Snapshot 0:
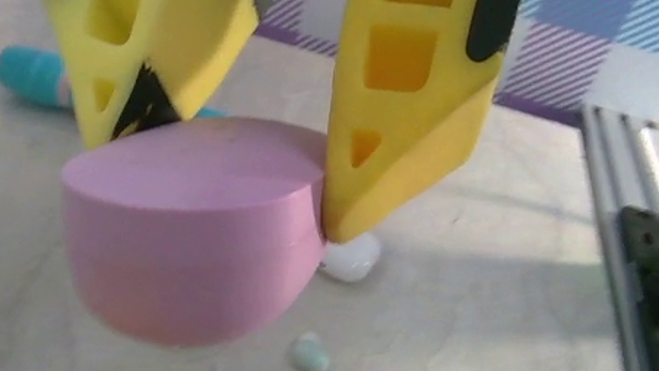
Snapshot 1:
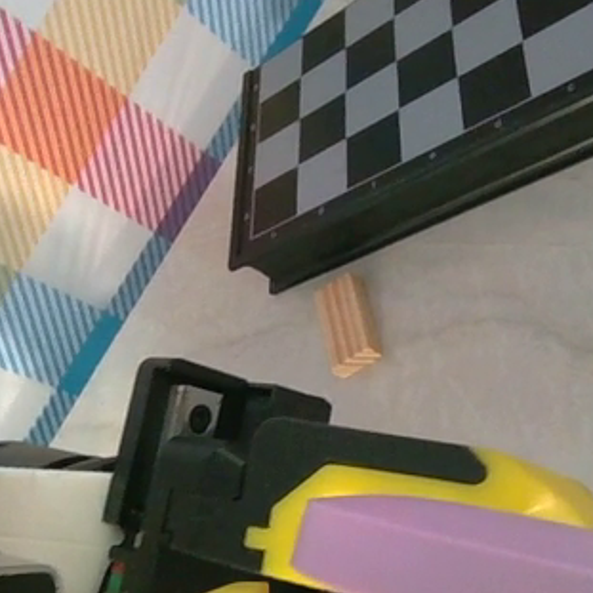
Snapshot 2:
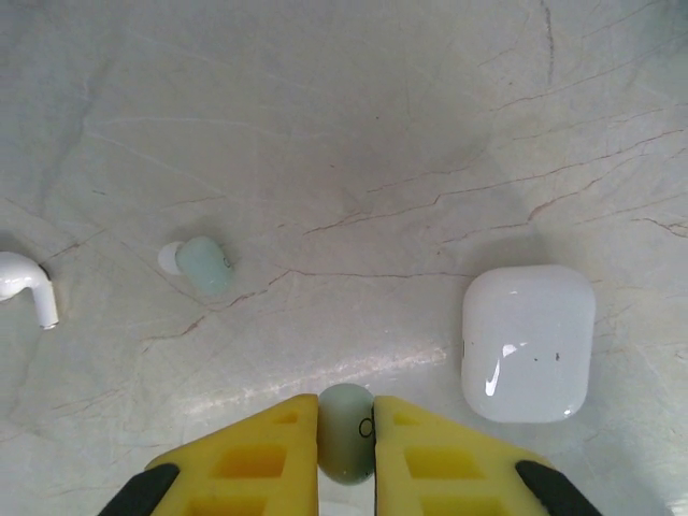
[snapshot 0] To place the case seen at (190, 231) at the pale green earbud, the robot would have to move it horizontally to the right in the image.
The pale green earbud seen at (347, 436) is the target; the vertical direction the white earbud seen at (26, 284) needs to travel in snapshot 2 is down.
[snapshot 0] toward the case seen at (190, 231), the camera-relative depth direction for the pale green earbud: closer
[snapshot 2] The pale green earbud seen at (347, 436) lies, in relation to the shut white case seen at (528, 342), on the left side of it in the image.
